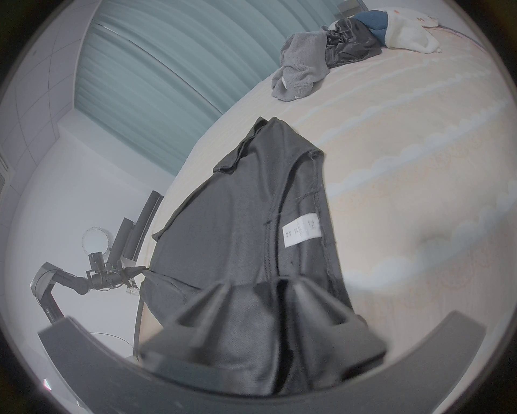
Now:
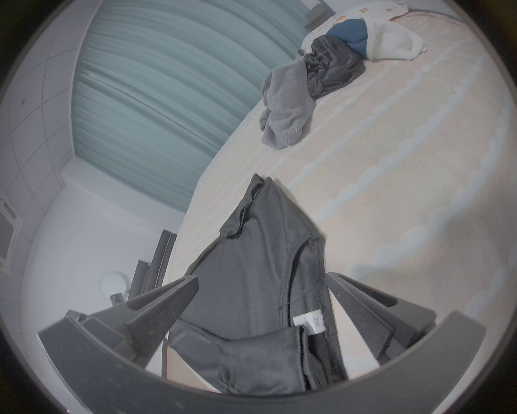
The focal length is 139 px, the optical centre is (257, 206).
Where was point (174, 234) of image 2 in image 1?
[163, 196]
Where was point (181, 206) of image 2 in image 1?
[174, 169]
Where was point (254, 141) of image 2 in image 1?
[264, 100]
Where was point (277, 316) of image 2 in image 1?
[263, 231]
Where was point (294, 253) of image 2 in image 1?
[291, 165]
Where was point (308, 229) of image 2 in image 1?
[308, 146]
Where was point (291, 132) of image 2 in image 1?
[303, 84]
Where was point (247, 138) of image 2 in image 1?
[256, 99]
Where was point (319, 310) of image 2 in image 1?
[315, 214]
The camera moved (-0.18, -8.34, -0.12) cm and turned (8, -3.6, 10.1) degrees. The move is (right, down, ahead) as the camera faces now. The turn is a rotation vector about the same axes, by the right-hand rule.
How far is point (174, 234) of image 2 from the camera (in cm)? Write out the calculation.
In image 1: (163, 196)
Lens distortion: too large to triangulate
Depth ≈ 218.4 cm
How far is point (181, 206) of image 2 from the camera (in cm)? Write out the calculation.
In image 1: (174, 169)
Lens distortion: too large to triangulate
Depth ≈ 241.4 cm
